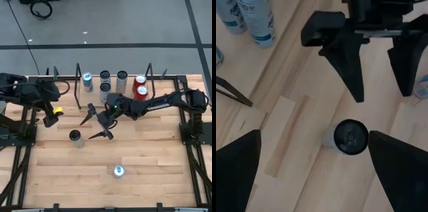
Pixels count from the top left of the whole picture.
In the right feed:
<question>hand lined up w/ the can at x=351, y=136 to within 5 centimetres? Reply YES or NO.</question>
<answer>NO.</answer>
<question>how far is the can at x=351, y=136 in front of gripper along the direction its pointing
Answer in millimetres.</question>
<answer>161 millimetres.</answer>
